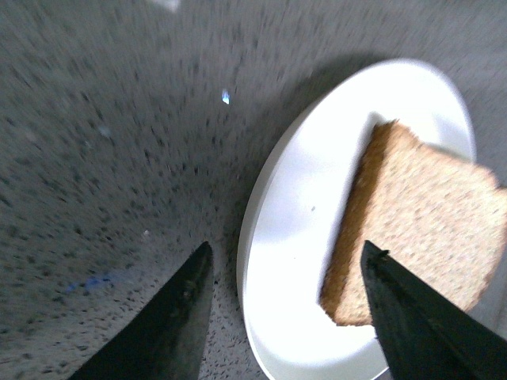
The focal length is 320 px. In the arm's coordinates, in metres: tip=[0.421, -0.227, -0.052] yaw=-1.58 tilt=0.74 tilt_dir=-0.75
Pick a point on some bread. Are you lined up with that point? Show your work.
Bread: pixel (428, 206)
Going straight down, the gripper lands at: (229, 236)
Gap right in the image: about 0.119 m
Gap up in the image: about 0.013 m
Image right, in the arm's axes = (cos(yaw), sin(yaw)) = (cos(-1.58), sin(-1.58)) = (-0.009, -1.000)
Image up, in the arm's axes = (-sin(yaw), cos(yaw)) = (1.000, -0.009)
Move = gap right * image right + gap up * image up = 0.119 * (-0.009, -1.000) + 0.013 * (1.000, -0.009) = (0.012, -0.119) m
New position = tip + move = (0.421, -0.227) + (0.012, -0.119) = (0.433, -0.346) m
Length of the move = sqrt(0.012^2 + (-0.119)^2) = 0.120 m
Lined up (within 0.02 m)? 0.120 >= 0.02, so no
